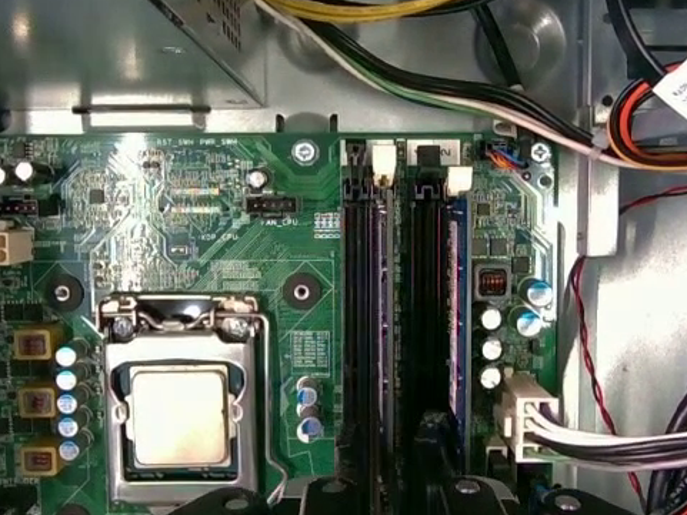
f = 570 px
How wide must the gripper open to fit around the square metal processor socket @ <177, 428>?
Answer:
About 3.1 centimetres.
